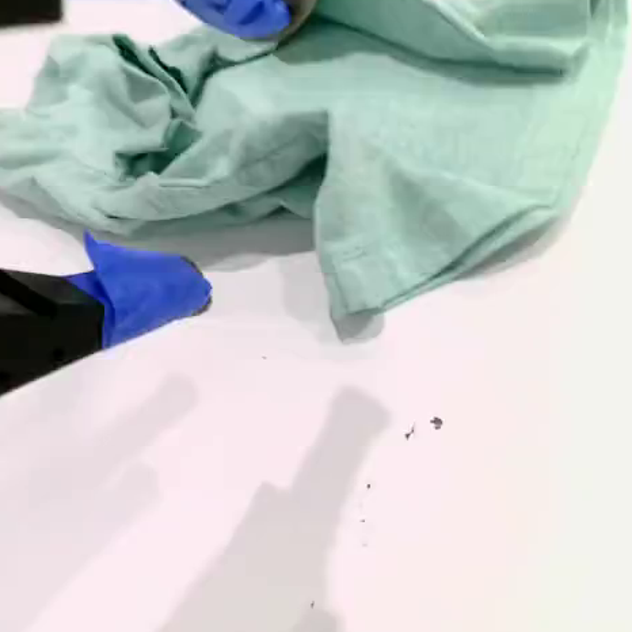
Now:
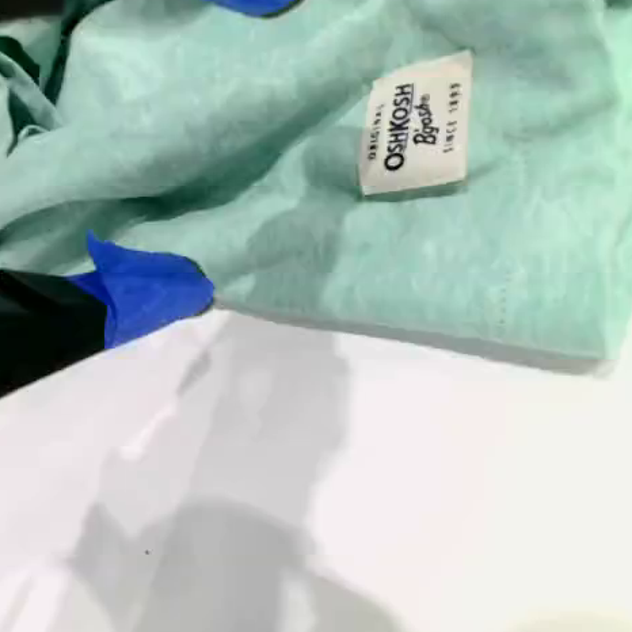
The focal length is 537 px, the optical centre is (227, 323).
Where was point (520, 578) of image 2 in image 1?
[521, 345]
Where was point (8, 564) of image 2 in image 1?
[126, 409]
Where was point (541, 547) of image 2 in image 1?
[532, 328]
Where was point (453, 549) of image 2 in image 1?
[477, 339]
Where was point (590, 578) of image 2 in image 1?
[562, 337]
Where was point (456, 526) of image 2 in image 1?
[478, 327]
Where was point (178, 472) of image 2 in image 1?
[273, 328]
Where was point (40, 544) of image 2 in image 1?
[155, 392]
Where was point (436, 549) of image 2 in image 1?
[466, 341]
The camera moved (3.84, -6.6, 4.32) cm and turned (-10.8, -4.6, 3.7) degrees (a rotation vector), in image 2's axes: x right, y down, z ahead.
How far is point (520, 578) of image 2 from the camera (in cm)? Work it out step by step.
Match in image 1: (521, 345)
Lens distortion: small
Corrected for the turn = (521, 345) rotated by (10.8, 4.6, -3.7) degrees = (582, 220)
Disparity in y = 220 − 578 = -358 px
Pixels from centre = 220 − 323 = -103 px
Depth = (focal length × move down − pixels from centre × move ahead) / disparity = (537 × (-6.6) − (-103) × 4.32) / (-358) = (-3544.2 − (-444.96)) / (-358) = -3099.24 / (-358) = 8.7 cm
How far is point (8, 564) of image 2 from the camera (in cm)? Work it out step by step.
Match in image 1: (126, 409)
Lens distortion: small
Corrected for the turn = (126, 409) rotated by (10.8, 4.6, -3.7) degrees = (174, 311)
Disparity in y = 311 − 564 = -253 px
Pixels from centre = 311 − 323 = -12 px
Depth = (focal length × move down − pixels from centre × move ahead) / disparity = (537 × (-6.6) − (-12) × 4.32) / (-253) = (-3544.2 − (-51.84)) / (-253) = -3492.36 / (-253) = 13.8 cm
